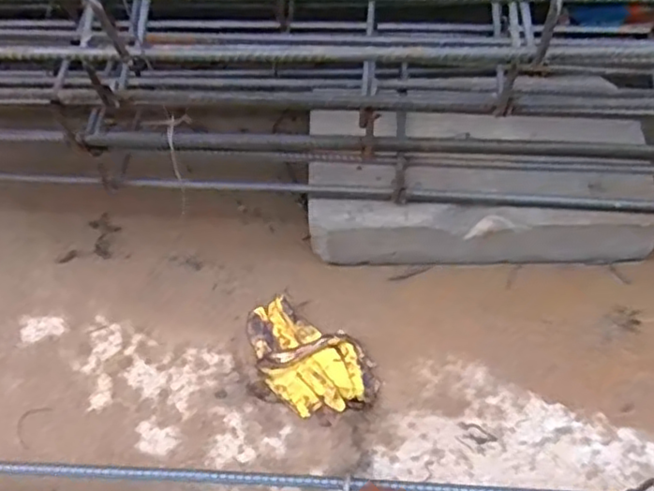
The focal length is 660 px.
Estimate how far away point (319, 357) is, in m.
0.611
